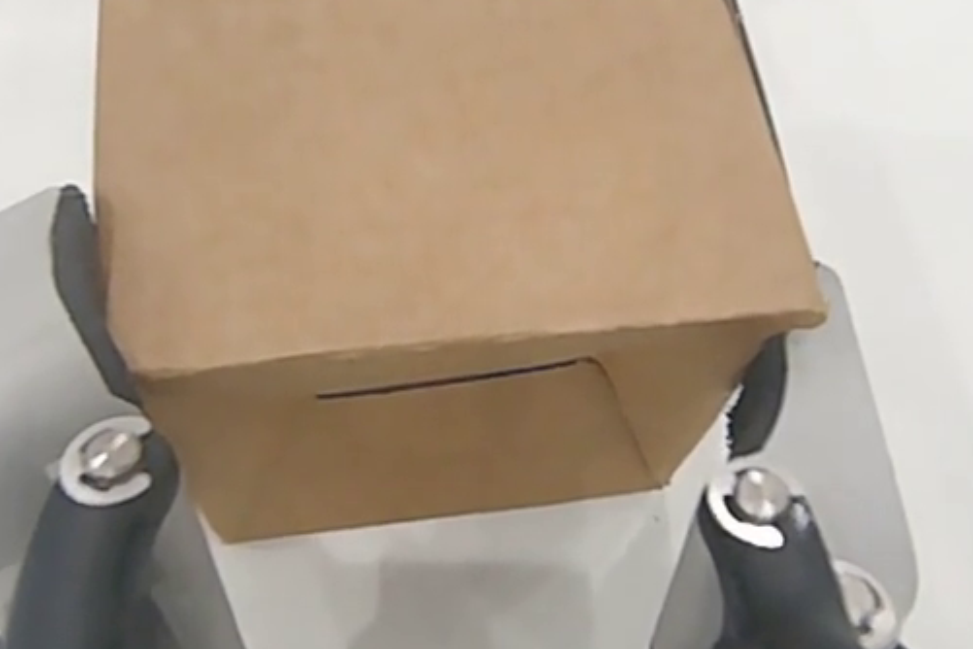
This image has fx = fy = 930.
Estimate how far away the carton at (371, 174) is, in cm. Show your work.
Real span ≈ 8.4 cm
Edge pixels: (97, 207), (772, 126)
Apparent span = √((772 - 97)² + (207 - 126)²) = 680 px
Depth = focal length × real span / apparent span = 930 × 8.4 / 680 = 11.5 cm
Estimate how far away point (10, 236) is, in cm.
10.4
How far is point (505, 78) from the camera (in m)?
0.119
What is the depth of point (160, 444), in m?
0.090
